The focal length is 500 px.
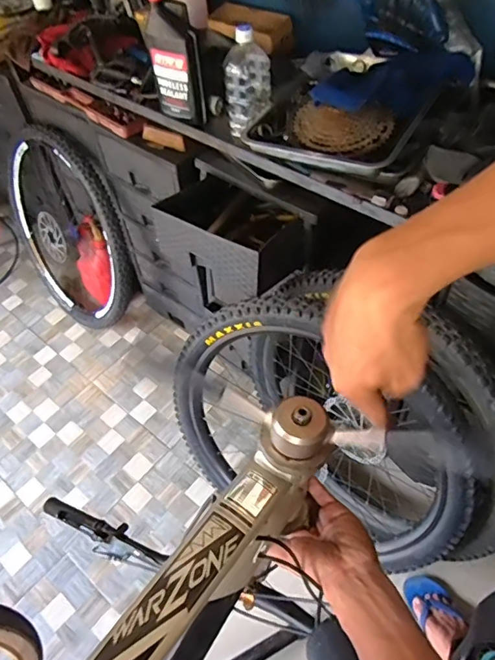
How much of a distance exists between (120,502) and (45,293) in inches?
37.06

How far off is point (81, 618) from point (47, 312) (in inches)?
43.10

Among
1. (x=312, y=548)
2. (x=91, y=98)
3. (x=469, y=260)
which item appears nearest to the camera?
(x=469, y=260)

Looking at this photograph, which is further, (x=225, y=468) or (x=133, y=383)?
(x=133, y=383)

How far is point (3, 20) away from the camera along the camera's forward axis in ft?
4.651

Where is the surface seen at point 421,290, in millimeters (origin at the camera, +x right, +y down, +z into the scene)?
(111, -25, 320)

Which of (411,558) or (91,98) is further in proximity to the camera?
(91,98)

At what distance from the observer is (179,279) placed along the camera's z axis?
1.633m

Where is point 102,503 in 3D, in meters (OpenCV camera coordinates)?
(-0.425, 0.506, 1.460)

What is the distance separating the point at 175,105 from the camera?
1.079m

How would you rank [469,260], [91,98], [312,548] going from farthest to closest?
[91,98] > [312,548] > [469,260]

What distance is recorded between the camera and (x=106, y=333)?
6.081 ft

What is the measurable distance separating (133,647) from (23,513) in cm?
127.2

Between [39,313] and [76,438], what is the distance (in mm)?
589

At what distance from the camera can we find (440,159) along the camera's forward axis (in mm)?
823

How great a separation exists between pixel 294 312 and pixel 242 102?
1.380 ft

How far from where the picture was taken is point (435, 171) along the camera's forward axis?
0.838 m

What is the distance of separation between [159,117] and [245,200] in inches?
10.80

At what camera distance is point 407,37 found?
1074 mm

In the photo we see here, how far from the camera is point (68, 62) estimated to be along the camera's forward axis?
1280 millimetres

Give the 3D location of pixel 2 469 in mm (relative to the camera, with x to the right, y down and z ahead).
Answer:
(-760, 432, 1553)

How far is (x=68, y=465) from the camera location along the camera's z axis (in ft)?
5.094

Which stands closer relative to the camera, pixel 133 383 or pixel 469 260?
pixel 469 260
